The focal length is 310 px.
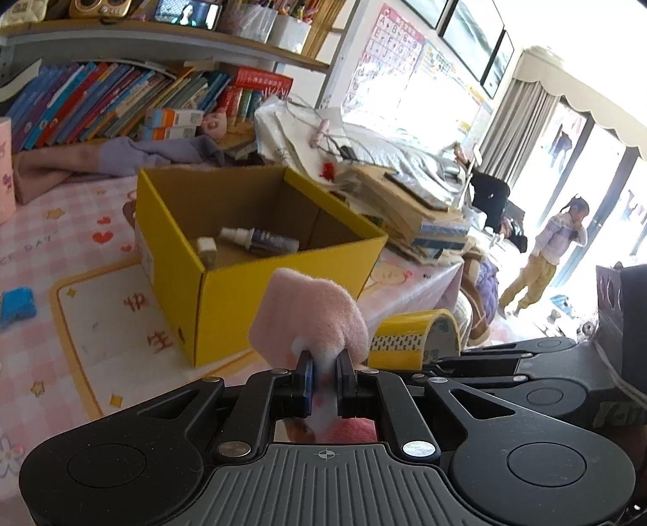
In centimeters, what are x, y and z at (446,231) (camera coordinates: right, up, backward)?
(25.9, 6.8, -62.6)

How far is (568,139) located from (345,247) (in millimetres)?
4132

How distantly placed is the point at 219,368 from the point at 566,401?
0.28 metres

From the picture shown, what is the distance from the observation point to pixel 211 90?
0.72m

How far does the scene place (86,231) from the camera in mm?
366

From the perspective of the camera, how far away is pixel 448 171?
2.25 m

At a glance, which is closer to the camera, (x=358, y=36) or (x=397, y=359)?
(x=397, y=359)

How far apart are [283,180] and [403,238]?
11.14 inches

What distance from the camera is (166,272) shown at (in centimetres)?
27.5

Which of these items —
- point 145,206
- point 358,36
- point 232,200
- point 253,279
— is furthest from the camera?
point 358,36

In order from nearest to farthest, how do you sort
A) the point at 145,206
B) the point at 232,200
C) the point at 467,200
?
the point at 145,206, the point at 232,200, the point at 467,200

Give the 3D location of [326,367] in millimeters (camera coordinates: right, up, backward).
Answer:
(1, -43, -124)

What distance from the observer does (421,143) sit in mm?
2124

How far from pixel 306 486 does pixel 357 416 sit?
4.8 cm

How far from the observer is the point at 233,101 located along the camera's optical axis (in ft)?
2.68

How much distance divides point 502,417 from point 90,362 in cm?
31.5

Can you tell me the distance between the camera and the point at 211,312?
241mm

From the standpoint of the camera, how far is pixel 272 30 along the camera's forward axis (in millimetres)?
642

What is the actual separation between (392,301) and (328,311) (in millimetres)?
357

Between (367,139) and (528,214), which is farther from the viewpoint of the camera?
(528,214)

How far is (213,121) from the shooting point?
0.71 m

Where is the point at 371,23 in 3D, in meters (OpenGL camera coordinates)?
(0.214, 1.123, -1.142)

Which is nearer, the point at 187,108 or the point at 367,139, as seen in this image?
the point at 187,108
